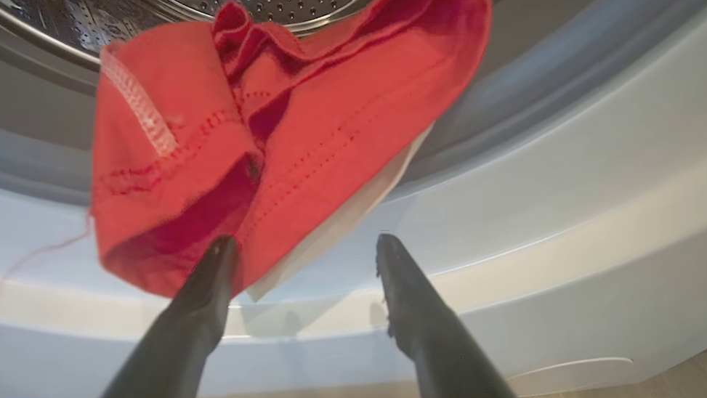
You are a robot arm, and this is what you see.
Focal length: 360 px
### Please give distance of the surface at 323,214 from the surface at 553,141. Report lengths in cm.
about 8.5 cm

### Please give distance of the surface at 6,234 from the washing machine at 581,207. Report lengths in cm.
about 23.7 cm

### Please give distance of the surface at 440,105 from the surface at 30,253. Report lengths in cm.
about 18.1 cm

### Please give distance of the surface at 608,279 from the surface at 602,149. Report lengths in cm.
about 6.8 cm

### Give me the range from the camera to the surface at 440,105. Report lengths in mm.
about 106 mm

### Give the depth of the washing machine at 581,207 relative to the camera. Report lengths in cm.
about 15.0 cm

